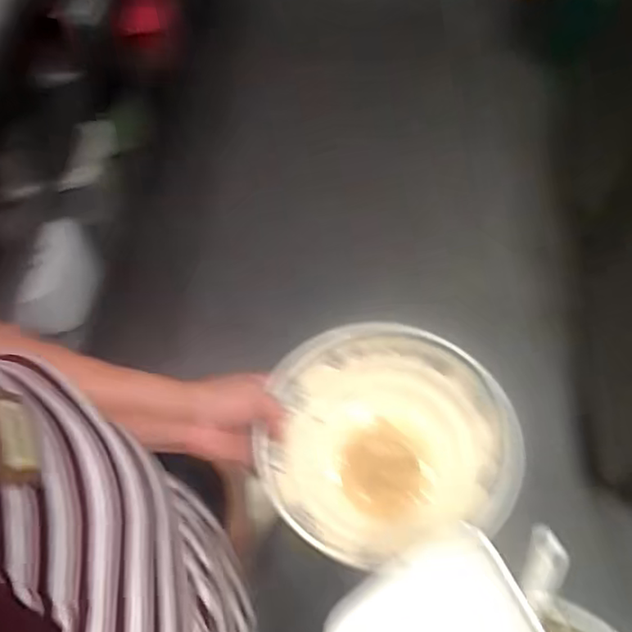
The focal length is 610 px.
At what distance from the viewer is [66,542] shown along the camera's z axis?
0.242m

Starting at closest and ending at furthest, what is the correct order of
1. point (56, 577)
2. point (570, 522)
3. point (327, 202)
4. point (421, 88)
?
1. point (56, 577)
2. point (570, 522)
3. point (421, 88)
4. point (327, 202)

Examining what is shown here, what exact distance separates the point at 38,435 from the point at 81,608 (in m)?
0.071

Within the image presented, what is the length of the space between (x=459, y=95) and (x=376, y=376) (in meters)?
1.058

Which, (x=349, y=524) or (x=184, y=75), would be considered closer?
(x=349, y=524)

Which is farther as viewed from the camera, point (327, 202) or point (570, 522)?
point (327, 202)

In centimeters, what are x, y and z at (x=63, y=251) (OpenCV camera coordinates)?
(-53.2, -13.5, 127.8)

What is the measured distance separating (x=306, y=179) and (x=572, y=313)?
0.899 meters

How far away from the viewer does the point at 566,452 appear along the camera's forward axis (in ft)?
4.479

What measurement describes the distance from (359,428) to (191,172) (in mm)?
1358

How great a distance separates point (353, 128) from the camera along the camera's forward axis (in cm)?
167.7

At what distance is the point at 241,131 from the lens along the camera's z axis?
1.771m

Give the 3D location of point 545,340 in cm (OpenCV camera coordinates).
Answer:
(51.7, 5.4, 136.6)

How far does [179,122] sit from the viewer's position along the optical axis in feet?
5.580

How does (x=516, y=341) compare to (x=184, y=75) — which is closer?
(x=516, y=341)

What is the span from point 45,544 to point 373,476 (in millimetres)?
372

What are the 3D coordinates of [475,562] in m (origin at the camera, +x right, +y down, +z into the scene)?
(0.110, 0.171, 0.420)

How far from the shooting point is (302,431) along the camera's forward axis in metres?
0.563

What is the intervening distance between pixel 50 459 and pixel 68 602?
56mm

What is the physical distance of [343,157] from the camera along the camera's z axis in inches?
68.67

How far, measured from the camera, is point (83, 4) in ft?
4.666

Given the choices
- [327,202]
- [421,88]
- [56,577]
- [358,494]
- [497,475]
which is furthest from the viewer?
[327,202]

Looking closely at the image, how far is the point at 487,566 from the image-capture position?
0.419 meters
